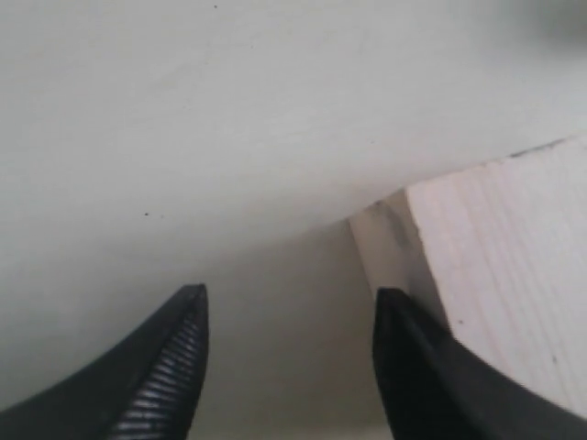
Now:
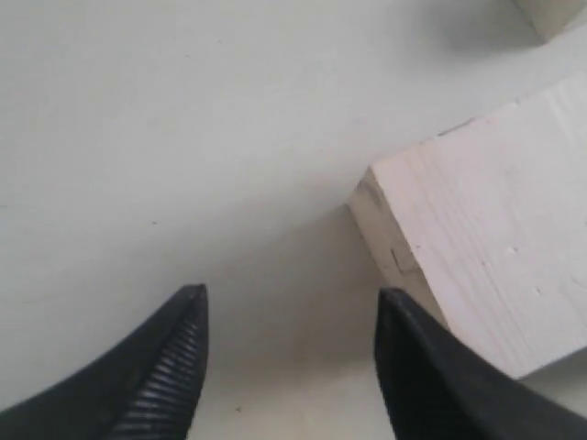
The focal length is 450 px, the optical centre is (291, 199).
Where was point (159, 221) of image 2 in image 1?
[150, 211]
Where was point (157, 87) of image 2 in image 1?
[164, 35]
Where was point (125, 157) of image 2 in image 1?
[112, 122]
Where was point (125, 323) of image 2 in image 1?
[92, 340]
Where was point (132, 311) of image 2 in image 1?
[103, 326]
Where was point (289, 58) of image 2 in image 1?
[340, 17]
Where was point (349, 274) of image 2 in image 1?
hidden
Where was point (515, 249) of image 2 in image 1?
out of view
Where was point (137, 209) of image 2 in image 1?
[122, 192]
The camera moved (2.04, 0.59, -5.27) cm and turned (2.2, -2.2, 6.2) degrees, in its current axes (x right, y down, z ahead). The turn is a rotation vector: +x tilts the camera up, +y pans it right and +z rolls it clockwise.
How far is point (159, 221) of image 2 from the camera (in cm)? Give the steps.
In image 1: (150, 211)
Lens distortion: small
Corrected for the turn = (150, 211) rotated by (-2.2, 2.2, -6.2) degrees = (171, 242)
Parallax in y = 242 − 221 = 21 px
Pixels from centre = 242 − 199 = 43 px
Depth = (focal length × move down − pixels from centre × move ahead) / parallax = (450 × 0.59 − 43 × (-5.27)) / 21 = (265.5 − (-226.61)) / 21 = 492.11 / 21 = 23.4 cm
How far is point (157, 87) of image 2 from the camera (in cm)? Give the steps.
In image 1: (164, 35)
Lens distortion: small
Corrected for the turn = (164, 35) rotated by (-2.2, 2.2, -6.2) degrees = (168, 69)
Parallax in y = 69 − 87 = -18 px
Pixels from centre = 69 − 199 = -130 px
Depth = (focal length × move down − pixels from centre × move ahead) / parallax = (450 × 0.59 − (-130) × (-5.27)) / (-18) = (265.5 − 685.1) / (-18) = -419.6 / (-18) = 23.3 cm
